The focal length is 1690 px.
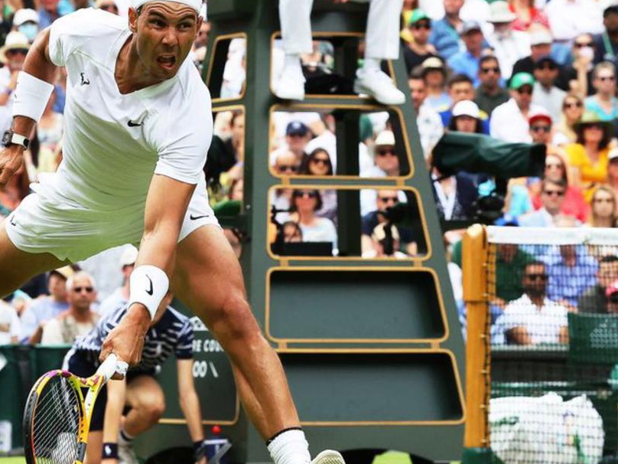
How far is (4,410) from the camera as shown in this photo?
1360 cm

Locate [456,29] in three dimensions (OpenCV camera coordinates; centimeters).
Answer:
(164, -226, 1887)

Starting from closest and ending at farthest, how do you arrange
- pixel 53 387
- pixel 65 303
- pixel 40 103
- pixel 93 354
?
1. pixel 53 387
2. pixel 40 103
3. pixel 93 354
4. pixel 65 303

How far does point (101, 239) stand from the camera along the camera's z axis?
7.78 meters

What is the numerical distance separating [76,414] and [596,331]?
245 inches

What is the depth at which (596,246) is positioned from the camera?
41.5 feet

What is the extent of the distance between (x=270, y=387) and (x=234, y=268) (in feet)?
1.78

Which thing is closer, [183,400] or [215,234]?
[215,234]

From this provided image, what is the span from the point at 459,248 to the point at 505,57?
555cm

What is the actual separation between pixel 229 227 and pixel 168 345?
0.93 meters

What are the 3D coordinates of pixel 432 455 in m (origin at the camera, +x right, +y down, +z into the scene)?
(0.85, 1.55, 11.70)

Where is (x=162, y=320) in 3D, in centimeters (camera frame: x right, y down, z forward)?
(-99, 60, 1142)

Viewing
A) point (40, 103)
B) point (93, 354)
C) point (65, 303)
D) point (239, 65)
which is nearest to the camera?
point (40, 103)

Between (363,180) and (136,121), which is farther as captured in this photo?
(363,180)

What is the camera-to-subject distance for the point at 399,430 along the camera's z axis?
11.7 metres

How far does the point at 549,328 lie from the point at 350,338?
161 centimetres

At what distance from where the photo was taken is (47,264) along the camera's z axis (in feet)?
26.1

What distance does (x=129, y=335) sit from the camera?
20.9ft

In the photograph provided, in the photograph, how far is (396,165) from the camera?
1606 centimetres

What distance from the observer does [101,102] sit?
7.23m

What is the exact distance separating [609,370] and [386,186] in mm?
2234

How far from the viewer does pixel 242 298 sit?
7.38 meters

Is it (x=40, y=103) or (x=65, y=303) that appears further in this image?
(x=65, y=303)
